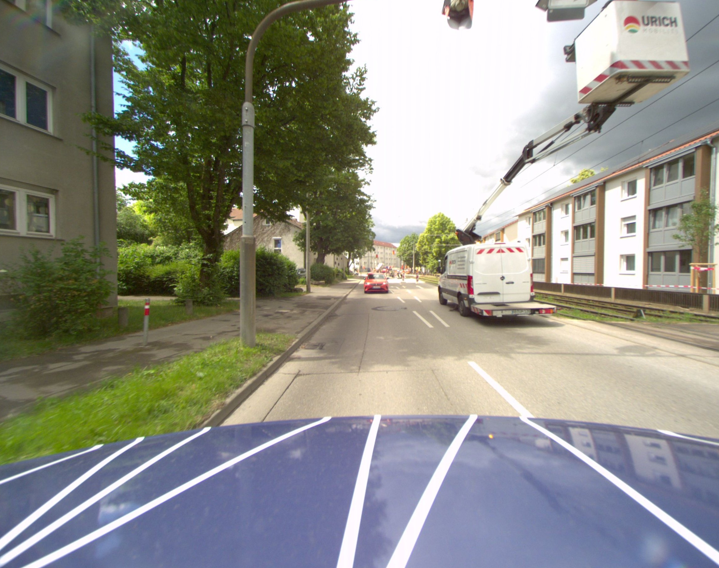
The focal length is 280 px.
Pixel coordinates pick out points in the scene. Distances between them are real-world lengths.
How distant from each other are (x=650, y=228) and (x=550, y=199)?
13.9 m

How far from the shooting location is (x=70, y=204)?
8.01 m

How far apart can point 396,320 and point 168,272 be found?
1240 centimetres

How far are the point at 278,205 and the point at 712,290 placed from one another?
744 inches

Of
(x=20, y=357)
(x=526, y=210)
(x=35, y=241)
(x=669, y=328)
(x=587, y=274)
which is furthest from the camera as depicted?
(x=526, y=210)

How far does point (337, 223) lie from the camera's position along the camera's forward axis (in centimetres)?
2988

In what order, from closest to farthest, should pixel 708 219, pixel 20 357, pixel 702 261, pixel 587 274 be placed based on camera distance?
1. pixel 20 357
2. pixel 708 219
3. pixel 702 261
4. pixel 587 274

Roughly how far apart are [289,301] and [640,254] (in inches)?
887

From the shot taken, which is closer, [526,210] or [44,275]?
[44,275]

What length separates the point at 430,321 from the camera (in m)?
9.01

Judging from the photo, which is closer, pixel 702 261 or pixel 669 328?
pixel 669 328

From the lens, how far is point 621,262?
1912cm

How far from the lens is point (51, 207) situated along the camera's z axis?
7703 mm

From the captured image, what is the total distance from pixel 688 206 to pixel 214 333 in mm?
19705

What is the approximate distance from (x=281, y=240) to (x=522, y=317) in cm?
3417

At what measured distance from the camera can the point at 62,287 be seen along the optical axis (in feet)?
18.7

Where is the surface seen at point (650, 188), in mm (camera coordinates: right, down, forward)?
(18077, -5904, 16150)

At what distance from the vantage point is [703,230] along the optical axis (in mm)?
11572

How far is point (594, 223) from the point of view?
830 inches

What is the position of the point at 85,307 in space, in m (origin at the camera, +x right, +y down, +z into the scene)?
(-5.21, 0.44, 5.83)

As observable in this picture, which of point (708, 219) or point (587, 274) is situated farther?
point (587, 274)

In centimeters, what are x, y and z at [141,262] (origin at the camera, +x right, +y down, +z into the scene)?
(-1138, -115, 1576)

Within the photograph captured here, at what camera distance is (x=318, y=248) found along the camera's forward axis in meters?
30.8
